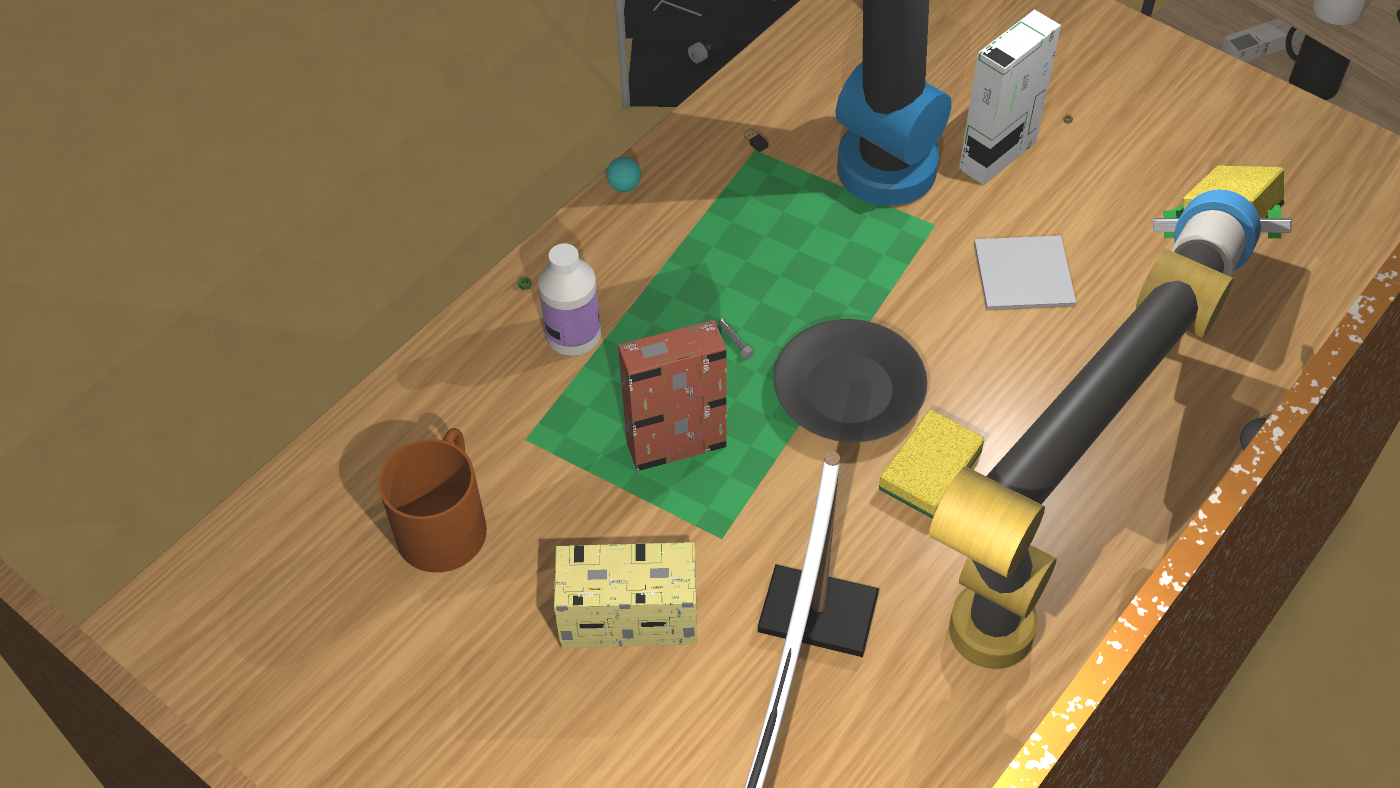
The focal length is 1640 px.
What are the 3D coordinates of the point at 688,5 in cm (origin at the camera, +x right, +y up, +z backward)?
(-2.0, 67.1, -283.0)

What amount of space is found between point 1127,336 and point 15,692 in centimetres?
164.0

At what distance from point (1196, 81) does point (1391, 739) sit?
92.5 centimetres

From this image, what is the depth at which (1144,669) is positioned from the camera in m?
1.090

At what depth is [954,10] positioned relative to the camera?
205.4cm

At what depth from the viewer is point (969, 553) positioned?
3.973ft

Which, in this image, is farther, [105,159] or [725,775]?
[105,159]

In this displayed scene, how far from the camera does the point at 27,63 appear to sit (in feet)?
9.862

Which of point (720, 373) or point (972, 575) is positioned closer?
point (972, 575)

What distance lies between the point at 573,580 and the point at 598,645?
84mm

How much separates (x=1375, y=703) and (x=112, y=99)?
2.305 metres

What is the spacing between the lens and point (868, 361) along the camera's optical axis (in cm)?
172.7

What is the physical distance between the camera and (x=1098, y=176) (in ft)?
6.182

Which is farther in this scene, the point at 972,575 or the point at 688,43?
the point at 688,43

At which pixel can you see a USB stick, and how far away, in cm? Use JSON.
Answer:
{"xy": [756, 141], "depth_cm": 191.2}

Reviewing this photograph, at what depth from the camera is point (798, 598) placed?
1.355 metres

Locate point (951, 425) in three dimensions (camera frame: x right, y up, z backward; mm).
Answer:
(253, -32, -1652)

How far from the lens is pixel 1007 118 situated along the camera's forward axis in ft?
5.954
